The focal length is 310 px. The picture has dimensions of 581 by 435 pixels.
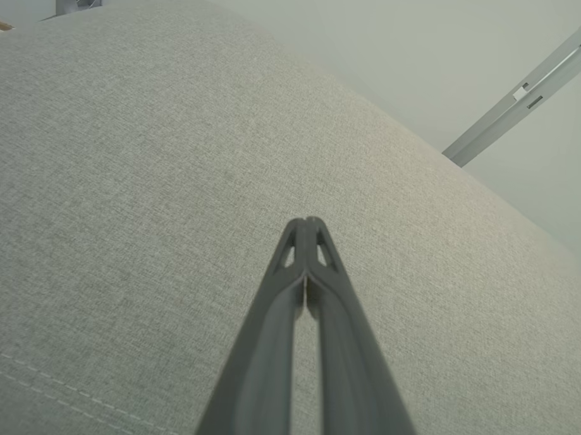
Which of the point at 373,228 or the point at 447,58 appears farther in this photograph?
the point at 447,58

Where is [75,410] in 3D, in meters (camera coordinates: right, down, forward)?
(-0.096, 0.086, 0.136)

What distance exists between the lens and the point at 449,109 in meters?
0.72

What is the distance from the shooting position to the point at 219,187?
0.721 ft

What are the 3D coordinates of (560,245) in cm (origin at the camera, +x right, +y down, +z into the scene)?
(47.6, 5.0, 52.3)

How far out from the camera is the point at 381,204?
294 millimetres

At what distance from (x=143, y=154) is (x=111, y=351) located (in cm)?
12.2

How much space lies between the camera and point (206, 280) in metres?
0.18

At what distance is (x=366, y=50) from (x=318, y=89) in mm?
393

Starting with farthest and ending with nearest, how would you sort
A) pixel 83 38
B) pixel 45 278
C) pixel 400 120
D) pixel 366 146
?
pixel 400 120 → pixel 366 146 → pixel 83 38 → pixel 45 278

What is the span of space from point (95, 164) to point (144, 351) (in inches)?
4.54

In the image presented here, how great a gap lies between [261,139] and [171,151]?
3.15 inches

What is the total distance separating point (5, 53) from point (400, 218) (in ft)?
1.13

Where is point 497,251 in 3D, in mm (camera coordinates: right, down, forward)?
(242, 40, 354)

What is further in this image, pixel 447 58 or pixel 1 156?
pixel 447 58

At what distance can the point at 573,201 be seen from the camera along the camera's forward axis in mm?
779

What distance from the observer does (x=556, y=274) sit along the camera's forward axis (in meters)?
0.41

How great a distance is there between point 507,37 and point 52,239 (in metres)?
0.81

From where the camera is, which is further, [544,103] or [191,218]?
[544,103]

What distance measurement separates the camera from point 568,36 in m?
0.56

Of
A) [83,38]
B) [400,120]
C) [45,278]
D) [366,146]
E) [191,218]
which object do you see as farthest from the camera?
[400,120]

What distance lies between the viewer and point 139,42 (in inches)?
10.97

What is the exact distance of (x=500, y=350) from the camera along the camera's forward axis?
0.26 metres
